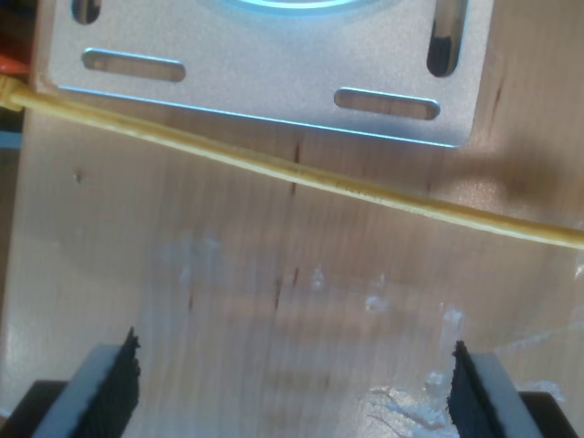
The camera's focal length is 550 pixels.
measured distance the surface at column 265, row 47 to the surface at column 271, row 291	0.073 m
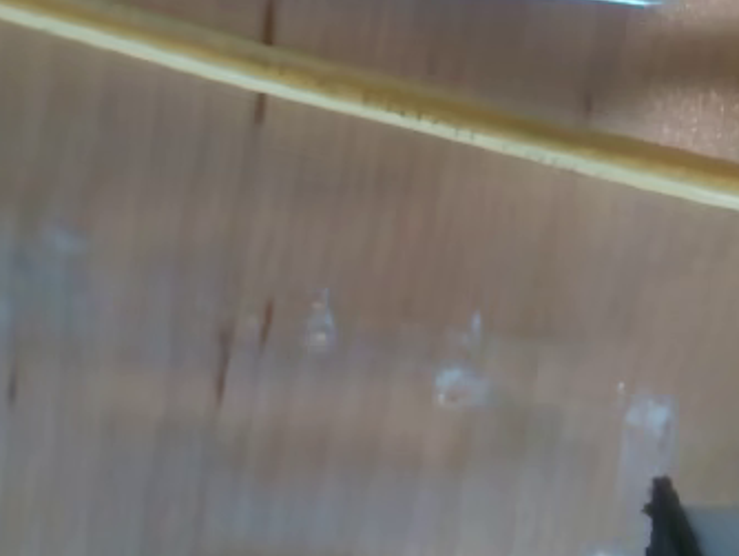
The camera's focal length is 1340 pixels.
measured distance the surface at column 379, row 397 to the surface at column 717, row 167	0.051 m
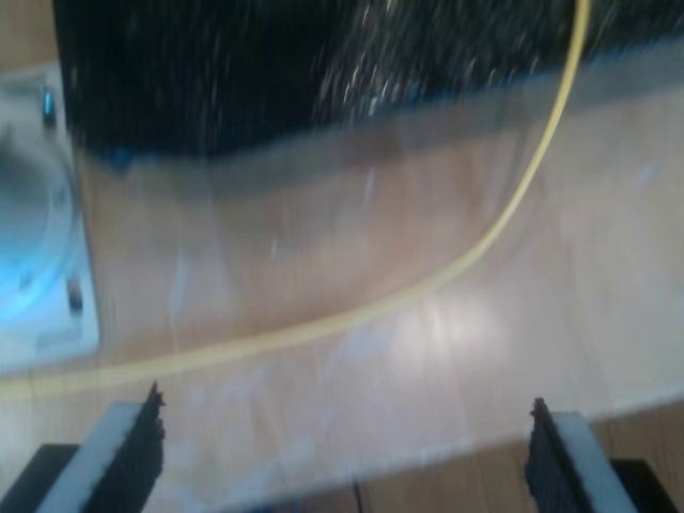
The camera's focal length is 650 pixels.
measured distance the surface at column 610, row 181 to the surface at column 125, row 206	0.312 m
